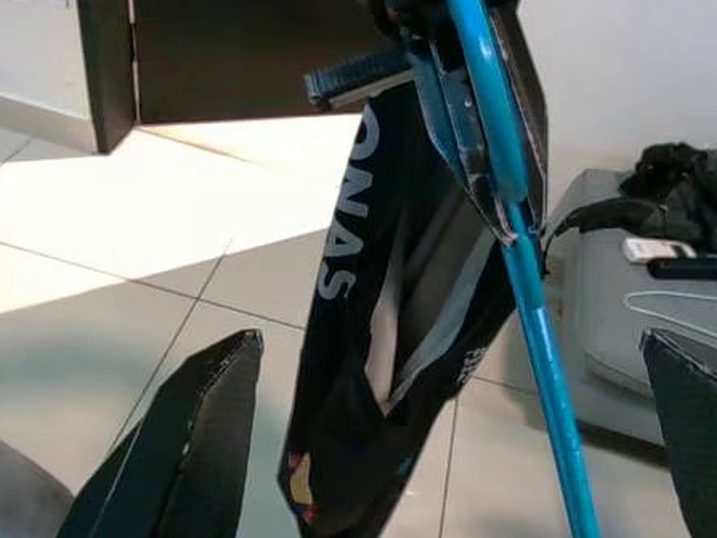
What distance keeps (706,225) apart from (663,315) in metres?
0.19

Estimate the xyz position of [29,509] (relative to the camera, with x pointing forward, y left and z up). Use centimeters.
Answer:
(41.8, 20.8, -15.2)

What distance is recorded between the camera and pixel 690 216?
3.333 feet

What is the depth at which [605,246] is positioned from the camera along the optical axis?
1019 mm

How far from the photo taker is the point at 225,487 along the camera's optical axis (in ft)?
0.29

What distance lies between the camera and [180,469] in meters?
0.08

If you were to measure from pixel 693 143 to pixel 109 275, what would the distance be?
3.594 ft

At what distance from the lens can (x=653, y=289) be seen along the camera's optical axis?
3.179ft

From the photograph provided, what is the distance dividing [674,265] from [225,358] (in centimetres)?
102.3

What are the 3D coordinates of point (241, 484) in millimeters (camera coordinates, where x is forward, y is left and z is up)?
(99, 18, -32)

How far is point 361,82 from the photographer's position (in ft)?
0.69

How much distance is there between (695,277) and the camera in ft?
3.24

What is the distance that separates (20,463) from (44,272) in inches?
33.25

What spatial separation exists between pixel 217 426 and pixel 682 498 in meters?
0.07

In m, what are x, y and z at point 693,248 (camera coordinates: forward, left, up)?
(1.011, -0.546, 0.035)

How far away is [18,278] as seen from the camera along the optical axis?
3.822ft

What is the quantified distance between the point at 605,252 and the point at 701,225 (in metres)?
0.17

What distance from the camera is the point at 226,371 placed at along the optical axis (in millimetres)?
95
